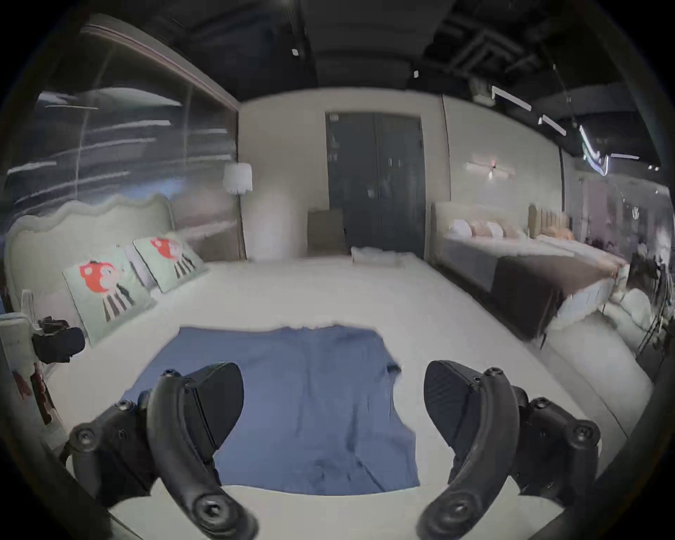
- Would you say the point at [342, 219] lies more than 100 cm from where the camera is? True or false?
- True.
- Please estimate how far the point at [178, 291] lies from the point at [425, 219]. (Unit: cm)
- Somewhere around 311.5 cm.
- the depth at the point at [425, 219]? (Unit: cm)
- That's 283.3 cm.
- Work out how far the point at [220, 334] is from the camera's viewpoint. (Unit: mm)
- Looks like 528 mm.
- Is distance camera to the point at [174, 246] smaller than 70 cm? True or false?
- False.
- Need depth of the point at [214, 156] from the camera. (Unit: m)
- The depth is 1.983 m.
